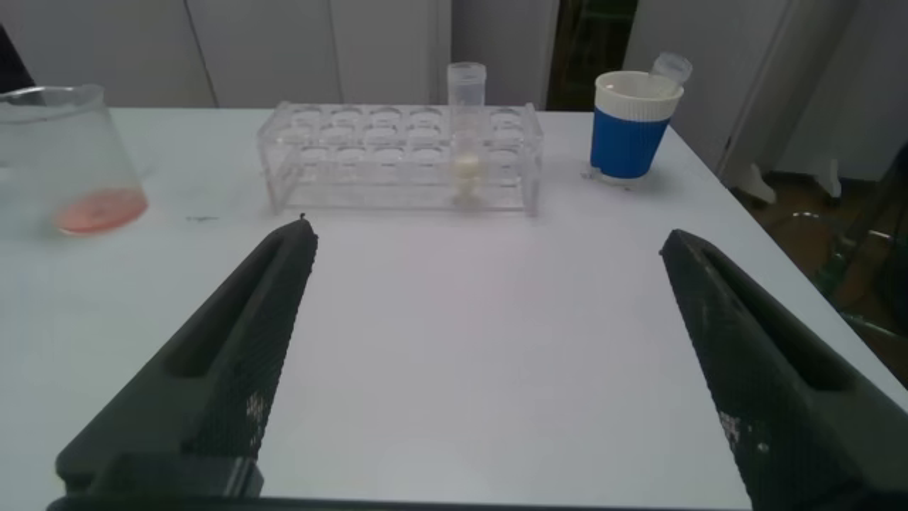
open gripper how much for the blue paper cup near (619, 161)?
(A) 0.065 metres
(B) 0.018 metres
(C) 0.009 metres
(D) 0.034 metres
A
